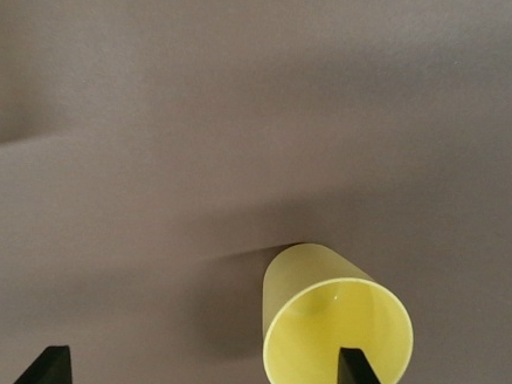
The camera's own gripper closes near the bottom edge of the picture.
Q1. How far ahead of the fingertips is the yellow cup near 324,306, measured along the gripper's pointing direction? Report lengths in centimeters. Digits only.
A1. 14.3

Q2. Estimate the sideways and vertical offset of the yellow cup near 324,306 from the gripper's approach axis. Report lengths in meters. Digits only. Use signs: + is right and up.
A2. 0.072, -0.021

